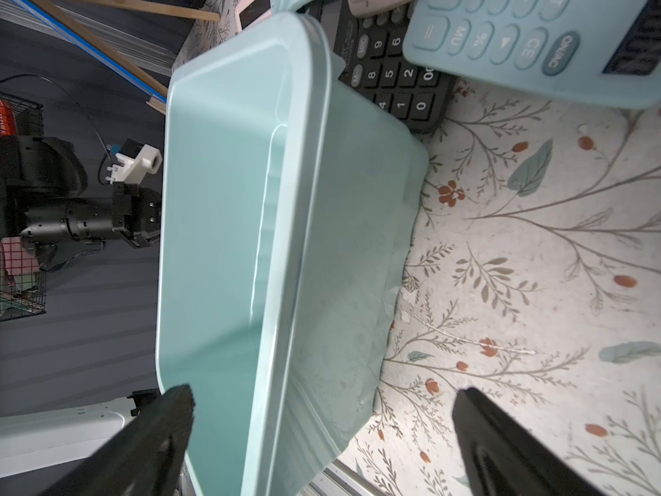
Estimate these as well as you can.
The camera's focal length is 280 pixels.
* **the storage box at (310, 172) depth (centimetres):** 11.3
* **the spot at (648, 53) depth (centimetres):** 11.9
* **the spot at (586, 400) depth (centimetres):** 16.1
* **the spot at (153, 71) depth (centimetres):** 73.6
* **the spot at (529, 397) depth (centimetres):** 18.1
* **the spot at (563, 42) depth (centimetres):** 14.0
